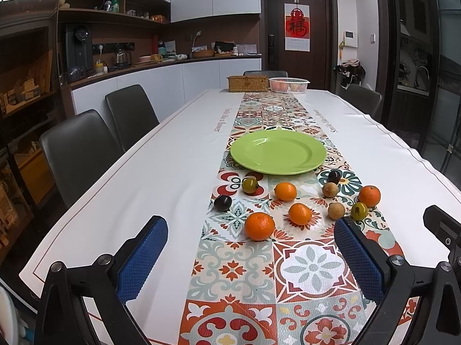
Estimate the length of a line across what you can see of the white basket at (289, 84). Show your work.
Physical span ≈ 24.4 cm
Opposite edges: (269, 84), (307, 86)
Apparent span = √((307 - 269)² + (86 - 84)²) = 38 px
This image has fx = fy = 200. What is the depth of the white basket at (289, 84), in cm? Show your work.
Distance = focal length · physical span / apparent span = 200 · 24.4 / 38 = 128.4 cm
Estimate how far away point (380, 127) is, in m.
0.678
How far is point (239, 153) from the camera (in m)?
0.455
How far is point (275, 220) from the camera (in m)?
0.294
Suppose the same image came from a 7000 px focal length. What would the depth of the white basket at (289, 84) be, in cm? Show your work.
Distance = focal length · physical span / apparent span = 7000 · 24.4 / 38 = 4494.7 cm
